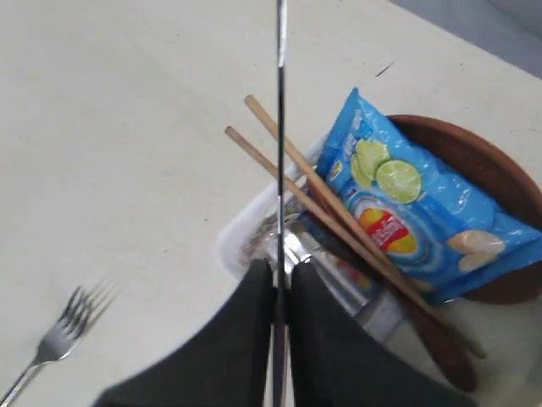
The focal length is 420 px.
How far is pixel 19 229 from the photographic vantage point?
1.244 ft

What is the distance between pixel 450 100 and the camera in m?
0.372

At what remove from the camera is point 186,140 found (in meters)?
0.388

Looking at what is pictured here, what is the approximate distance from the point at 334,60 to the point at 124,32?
0.709 ft

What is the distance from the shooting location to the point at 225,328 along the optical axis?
7.9cm

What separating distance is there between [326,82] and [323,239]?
0.169 meters

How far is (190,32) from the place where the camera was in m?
0.424

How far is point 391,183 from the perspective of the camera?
247 millimetres

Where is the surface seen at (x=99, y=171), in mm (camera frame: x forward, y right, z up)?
(388, -158, 15)

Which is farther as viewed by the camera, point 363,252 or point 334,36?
point 334,36

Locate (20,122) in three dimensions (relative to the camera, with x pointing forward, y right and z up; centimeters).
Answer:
(41.3, -24.4, 6.4)

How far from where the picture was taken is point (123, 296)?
351mm

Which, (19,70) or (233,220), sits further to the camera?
(19,70)

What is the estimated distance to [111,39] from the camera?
1.415 feet

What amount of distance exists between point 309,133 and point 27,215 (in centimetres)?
26.6

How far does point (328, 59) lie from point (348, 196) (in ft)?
0.571

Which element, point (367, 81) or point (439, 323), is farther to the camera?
point (367, 81)
